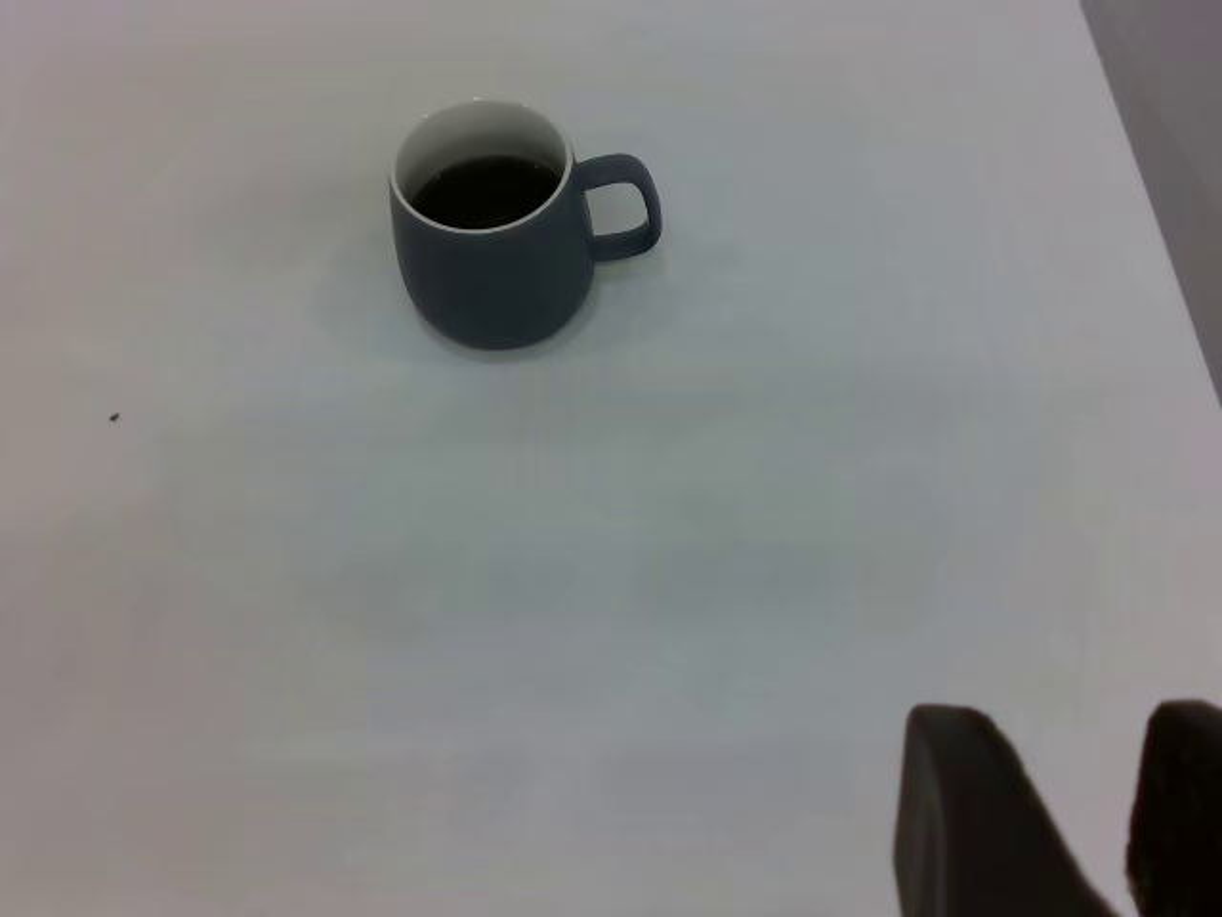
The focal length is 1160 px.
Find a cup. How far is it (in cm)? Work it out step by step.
Pixel: (485, 270)
Edges: (426, 120), (585, 298)
Apparent span = √((585 − 426)² + (298 − 120)²) = 239 px
Actual span ≈ 11.3 cm
Distance = focal length × actual span ÷ apparent span = 1160 × 11.3 ÷ 239 = 54.8 cm
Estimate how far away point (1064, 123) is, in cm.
63.8
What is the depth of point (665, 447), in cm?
54.4
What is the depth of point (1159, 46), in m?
0.819
